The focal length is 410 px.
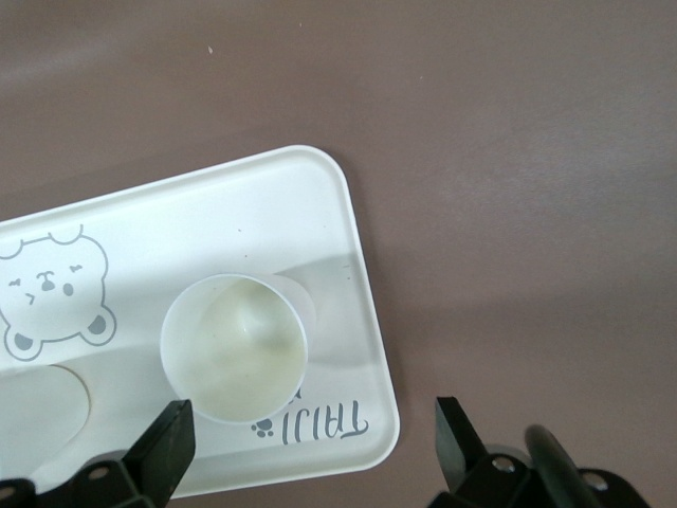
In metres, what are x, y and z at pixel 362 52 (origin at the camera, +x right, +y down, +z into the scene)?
(0.014, -0.136, 0.272)

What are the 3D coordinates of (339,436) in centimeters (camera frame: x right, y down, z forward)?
(-0.1, 12.7, 28.6)

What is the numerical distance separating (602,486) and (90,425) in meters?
0.341

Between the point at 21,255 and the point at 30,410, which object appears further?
the point at 21,255

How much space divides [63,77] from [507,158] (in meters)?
0.319

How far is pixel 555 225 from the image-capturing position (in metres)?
0.265

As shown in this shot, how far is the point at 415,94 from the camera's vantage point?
0.270m

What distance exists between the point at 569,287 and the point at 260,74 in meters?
0.251

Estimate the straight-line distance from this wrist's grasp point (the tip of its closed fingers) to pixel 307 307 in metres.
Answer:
0.106

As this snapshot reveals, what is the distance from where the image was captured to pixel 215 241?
0.951ft

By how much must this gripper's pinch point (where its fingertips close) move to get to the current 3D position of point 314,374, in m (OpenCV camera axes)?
(-0.008, 0.023, 0.122)

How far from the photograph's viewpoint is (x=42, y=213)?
0.298 meters

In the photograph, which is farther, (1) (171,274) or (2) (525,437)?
(1) (171,274)

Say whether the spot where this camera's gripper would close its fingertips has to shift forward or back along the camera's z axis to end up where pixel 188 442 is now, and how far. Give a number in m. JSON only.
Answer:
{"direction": "back", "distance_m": 0.019}

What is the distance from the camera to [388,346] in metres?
0.281

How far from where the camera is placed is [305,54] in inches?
10.87

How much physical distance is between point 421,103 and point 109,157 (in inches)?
8.88

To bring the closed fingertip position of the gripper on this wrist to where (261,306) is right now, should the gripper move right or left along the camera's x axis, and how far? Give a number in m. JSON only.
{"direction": "left", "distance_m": 0.045}

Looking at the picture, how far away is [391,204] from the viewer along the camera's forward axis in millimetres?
276

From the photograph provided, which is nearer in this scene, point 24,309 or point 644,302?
point 644,302

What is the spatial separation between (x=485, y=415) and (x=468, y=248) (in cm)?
11.4

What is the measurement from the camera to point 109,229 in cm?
29.9

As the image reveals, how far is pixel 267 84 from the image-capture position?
28.0 centimetres

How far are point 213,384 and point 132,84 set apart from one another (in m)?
0.219

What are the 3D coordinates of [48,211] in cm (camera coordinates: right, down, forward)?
(-21.5, -3.3, 29.8)
